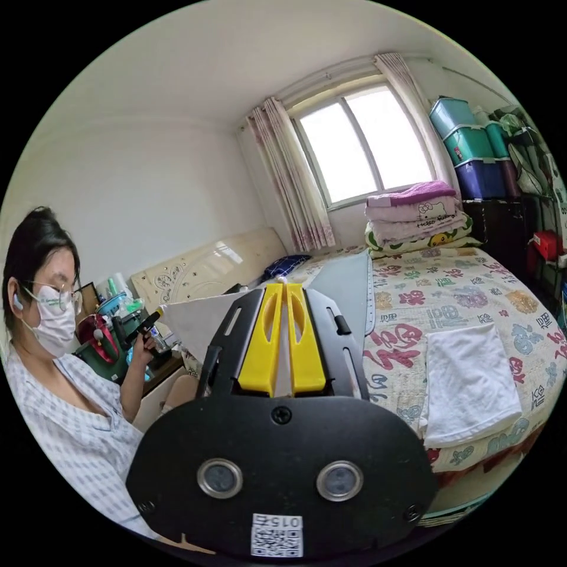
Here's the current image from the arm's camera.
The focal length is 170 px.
Estimate the distance between the camera and the spot at (286, 207). Answer in a sentence.
That's 253 centimeters.

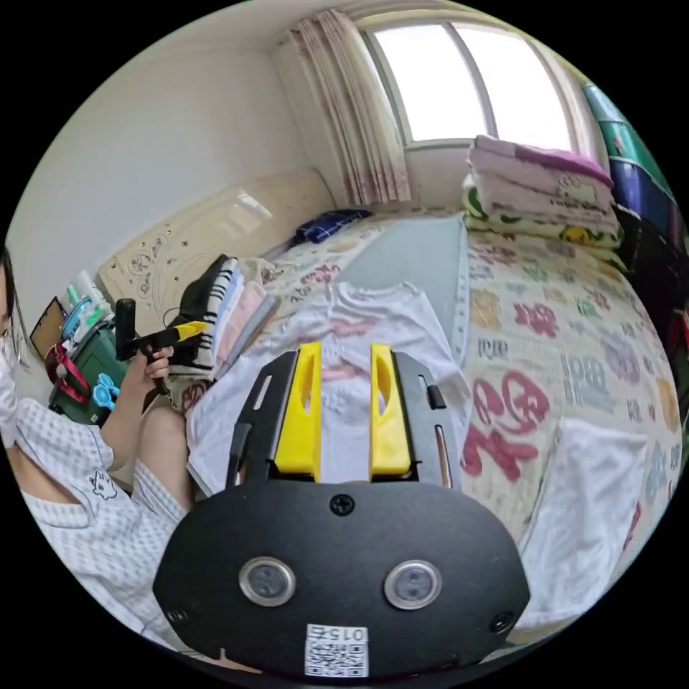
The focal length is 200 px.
Estimate the distance between the camera and the spot at (424, 247). Answer in a sentence.
That's 93 centimeters.

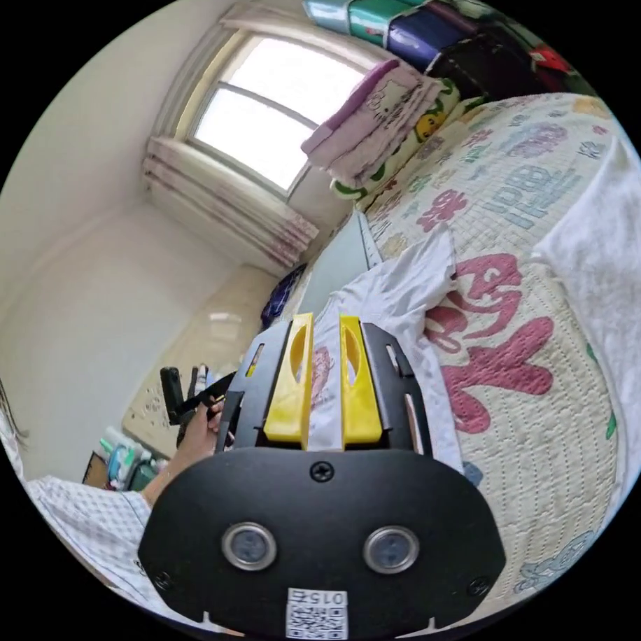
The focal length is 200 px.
Estimate the distance between the camera and the spot at (291, 276). Answer in a sentence.
That's 220 centimeters.

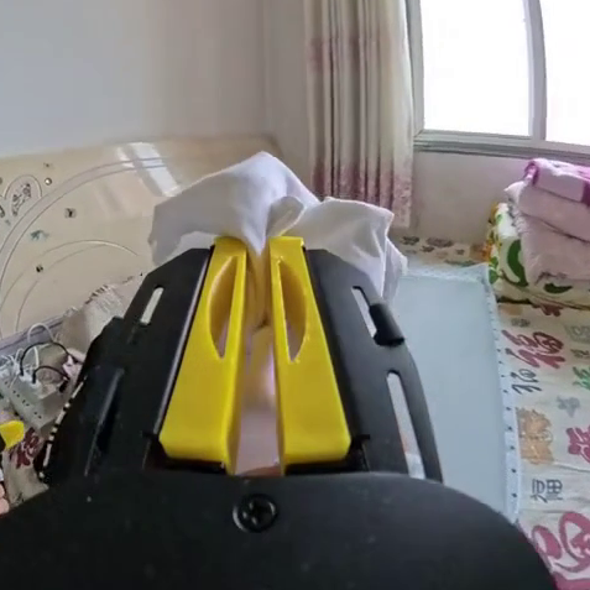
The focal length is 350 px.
Estimate the distance between the camera and the spot at (432, 228). Answer in a sentence.
That's 229 centimeters.

